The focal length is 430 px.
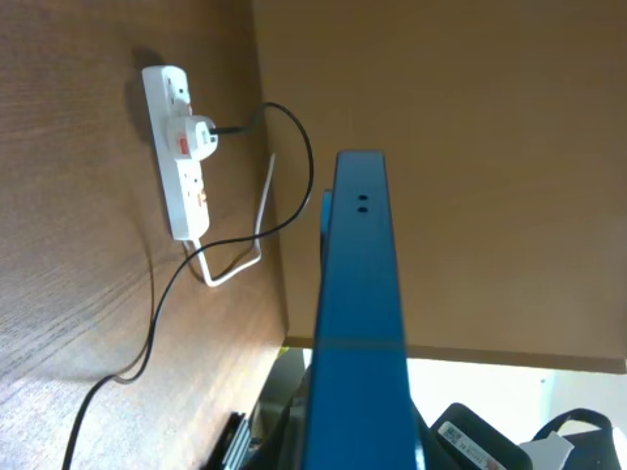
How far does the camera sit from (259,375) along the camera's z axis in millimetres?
856

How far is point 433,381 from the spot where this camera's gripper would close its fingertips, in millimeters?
3103

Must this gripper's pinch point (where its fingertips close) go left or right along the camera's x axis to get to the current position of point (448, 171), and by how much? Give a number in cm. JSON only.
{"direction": "right", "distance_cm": 26.2}

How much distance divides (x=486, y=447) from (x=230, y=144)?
63.1cm

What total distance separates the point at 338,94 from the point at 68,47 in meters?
0.530

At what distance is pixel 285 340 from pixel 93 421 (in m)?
0.677

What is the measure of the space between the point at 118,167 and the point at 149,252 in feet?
0.339

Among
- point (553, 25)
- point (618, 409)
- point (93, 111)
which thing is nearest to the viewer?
point (93, 111)

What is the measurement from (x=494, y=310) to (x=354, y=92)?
55.3 centimetres

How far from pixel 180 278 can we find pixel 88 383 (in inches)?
7.21

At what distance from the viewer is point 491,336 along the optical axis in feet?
3.039

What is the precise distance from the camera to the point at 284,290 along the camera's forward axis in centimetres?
103.0

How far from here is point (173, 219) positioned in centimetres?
54.7

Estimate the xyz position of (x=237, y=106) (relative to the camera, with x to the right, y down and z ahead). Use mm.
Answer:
(-131, -224, 755)

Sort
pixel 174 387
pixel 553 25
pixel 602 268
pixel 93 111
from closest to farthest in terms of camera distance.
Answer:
pixel 93 111 → pixel 174 387 → pixel 553 25 → pixel 602 268

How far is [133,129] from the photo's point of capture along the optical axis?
1.573 feet

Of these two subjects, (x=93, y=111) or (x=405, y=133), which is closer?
(x=93, y=111)

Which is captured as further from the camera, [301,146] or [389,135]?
[301,146]

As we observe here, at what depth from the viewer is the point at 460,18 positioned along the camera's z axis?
737mm

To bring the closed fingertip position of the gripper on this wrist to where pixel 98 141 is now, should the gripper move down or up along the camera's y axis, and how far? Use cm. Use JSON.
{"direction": "up", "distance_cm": 12.4}

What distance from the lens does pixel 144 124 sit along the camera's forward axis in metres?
0.497

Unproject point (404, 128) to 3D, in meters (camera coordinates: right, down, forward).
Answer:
(0.179, -0.210, 0.822)

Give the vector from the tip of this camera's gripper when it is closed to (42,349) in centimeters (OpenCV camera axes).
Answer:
(-22.6, 5.8, 26.8)

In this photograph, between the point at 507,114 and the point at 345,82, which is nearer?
the point at 507,114

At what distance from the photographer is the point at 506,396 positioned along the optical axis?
2.805 metres

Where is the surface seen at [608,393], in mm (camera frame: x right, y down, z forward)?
(1998, 1080, 2673)

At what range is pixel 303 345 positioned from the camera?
3.525 feet
